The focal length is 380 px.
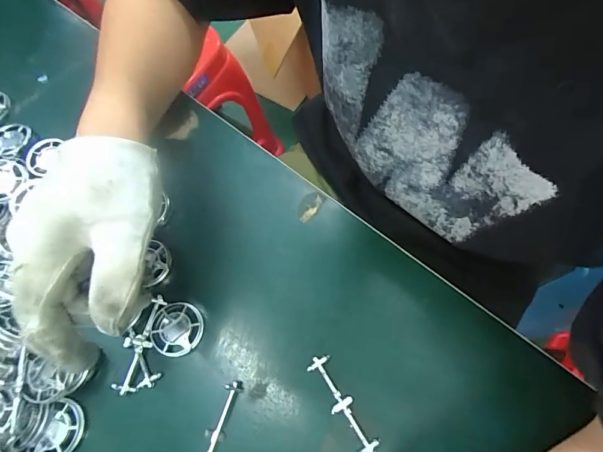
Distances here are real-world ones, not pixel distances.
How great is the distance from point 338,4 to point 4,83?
364mm

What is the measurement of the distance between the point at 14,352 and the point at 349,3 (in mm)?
341

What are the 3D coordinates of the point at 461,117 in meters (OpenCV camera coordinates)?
(0.119, -0.080, 0.278)

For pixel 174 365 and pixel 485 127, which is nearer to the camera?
pixel 485 127

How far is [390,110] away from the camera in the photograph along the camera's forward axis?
31.6 centimetres

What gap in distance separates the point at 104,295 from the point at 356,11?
0.245 meters

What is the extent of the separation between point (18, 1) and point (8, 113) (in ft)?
0.796

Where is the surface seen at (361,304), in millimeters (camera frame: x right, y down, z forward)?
(55, 72, 341)

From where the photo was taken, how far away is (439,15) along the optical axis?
0.755 ft

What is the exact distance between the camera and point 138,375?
0.283 metres

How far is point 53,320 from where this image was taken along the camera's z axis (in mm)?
202

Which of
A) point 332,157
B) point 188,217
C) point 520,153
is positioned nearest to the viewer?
point 520,153

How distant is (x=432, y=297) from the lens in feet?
1.047

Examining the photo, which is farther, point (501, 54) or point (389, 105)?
point (389, 105)

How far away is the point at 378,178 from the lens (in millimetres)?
365

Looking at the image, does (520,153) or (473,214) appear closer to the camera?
(520,153)

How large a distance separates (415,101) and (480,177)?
7.9cm

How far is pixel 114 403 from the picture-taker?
0.936 feet

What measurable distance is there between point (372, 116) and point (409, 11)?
0.302 feet

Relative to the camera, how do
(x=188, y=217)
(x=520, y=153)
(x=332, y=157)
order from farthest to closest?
1. (x=332, y=157)
2. (x=188, y=217)
3. (x=520, y=153)

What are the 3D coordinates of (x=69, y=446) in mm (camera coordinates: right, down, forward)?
(-157, 150, 260)

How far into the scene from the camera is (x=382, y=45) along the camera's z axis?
284mm

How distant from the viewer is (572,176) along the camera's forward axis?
0.678ft
